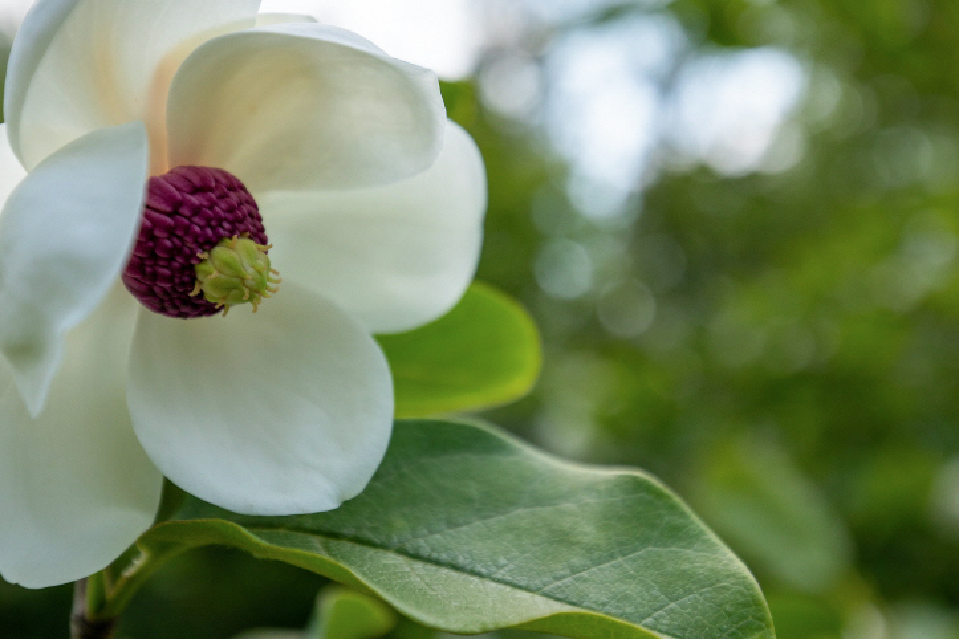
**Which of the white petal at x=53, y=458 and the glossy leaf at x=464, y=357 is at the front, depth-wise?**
The white petal

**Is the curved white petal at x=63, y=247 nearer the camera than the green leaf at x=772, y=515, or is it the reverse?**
The curved white petal

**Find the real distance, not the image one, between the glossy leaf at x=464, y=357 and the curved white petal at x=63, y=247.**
About 10.4 centimetres

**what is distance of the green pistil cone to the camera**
About 19.1 centimetres

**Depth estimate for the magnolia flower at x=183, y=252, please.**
About 19.2 centimetres

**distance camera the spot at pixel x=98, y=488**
About 18.1 centimetres

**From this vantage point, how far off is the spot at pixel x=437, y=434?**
About 21.1 centimetres

